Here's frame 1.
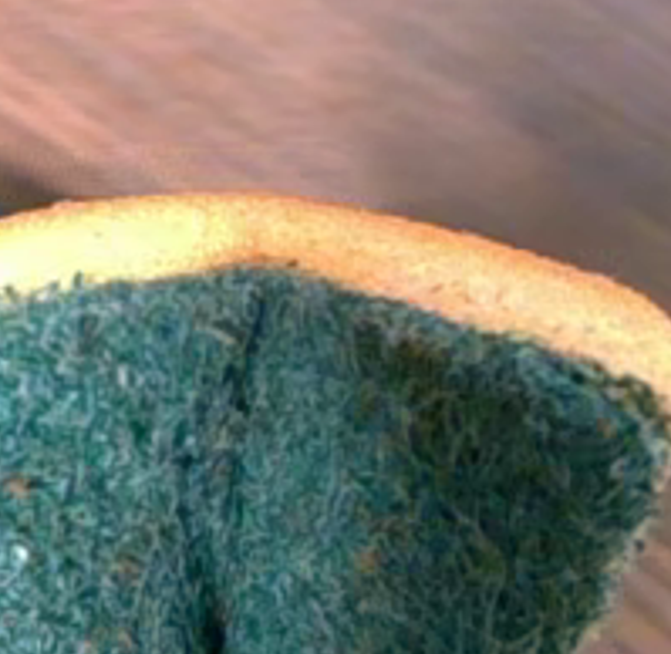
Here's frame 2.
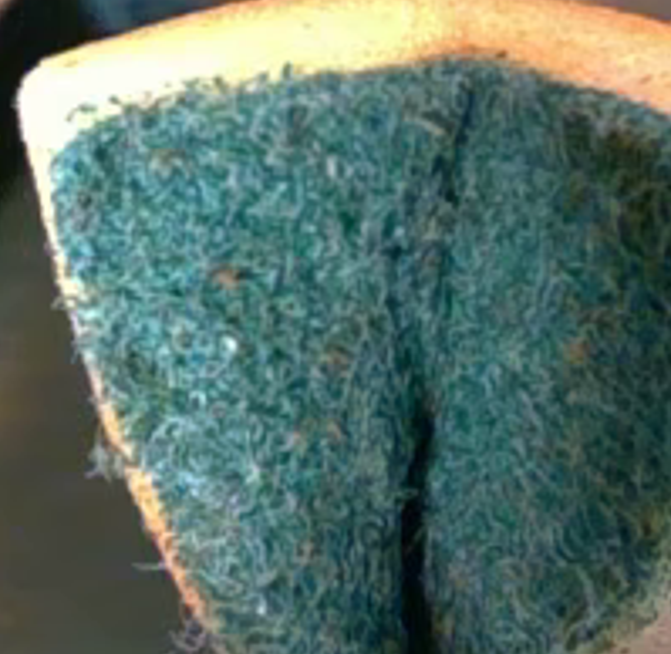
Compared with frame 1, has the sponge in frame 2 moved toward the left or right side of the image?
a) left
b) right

b)

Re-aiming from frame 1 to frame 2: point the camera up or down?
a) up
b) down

b)

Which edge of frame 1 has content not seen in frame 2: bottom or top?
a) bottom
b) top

b)

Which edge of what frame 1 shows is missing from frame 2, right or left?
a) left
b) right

b)

